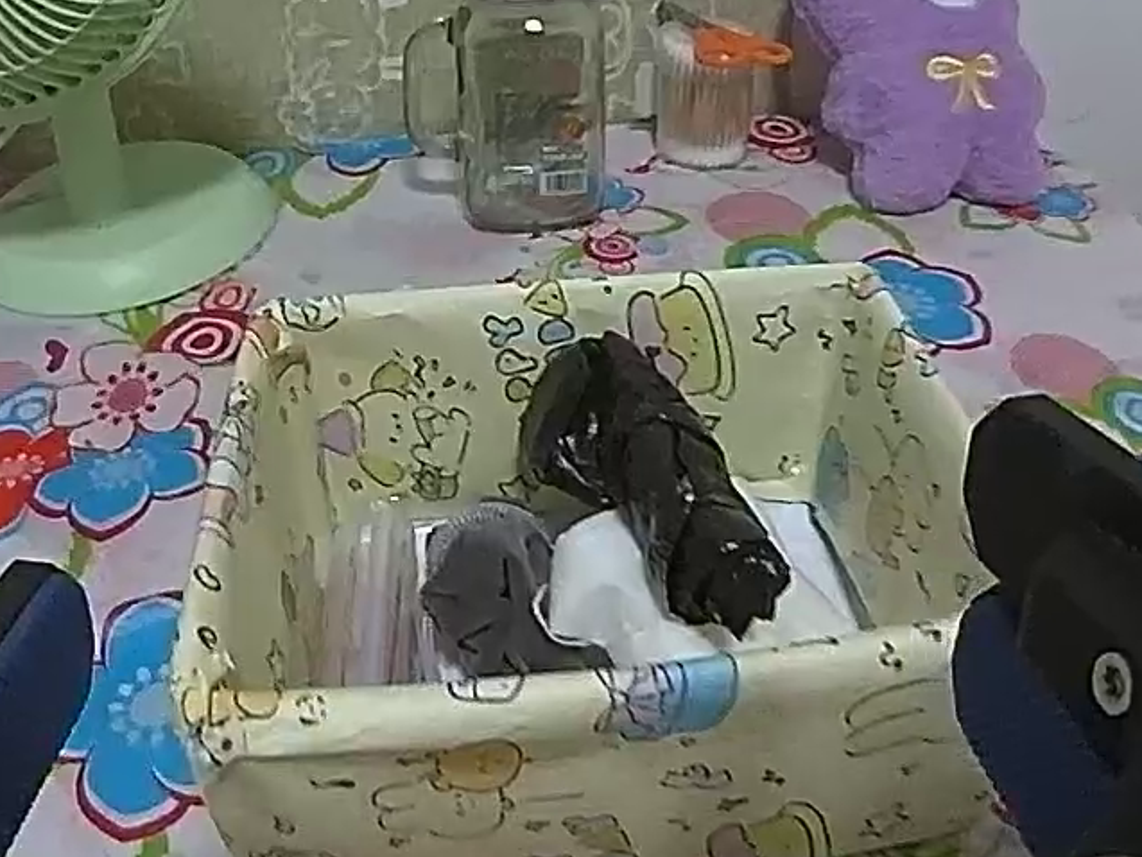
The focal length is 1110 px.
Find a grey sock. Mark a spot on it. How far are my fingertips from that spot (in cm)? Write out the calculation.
Where the fingertips would meet: at (514, 553), depth ~ 13.1 cm
Grey sock: at (488, 601), depth ~ 28.5 cm
Ahead = object depth - fingertip depth = 28.5 - 13.1 = 15.4 cm
Right of the fingertips ~ -0.7 cm
Down from the fingertips ~ 5.4 cm
Total distance = sqrt(ahead**2 + right**2 + down**2) = sqrt(15.4**2 + (-0.7)**2 + 5.4**2) = 16.3 cm
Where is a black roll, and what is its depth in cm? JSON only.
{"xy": [658, 476], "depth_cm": 27.0}
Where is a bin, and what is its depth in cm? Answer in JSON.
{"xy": [578, 780], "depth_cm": 21.8}
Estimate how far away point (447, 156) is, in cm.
65.0
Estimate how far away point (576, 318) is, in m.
0.334
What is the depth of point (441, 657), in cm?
29.1
